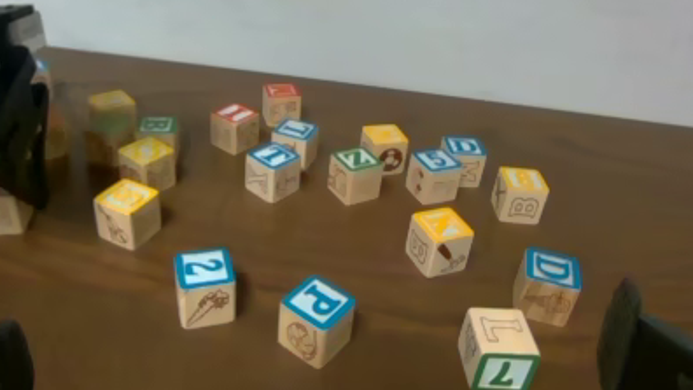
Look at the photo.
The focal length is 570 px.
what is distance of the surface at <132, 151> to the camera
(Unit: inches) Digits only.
16

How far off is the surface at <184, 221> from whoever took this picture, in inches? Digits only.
15

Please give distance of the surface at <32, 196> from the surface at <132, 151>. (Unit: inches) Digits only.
3

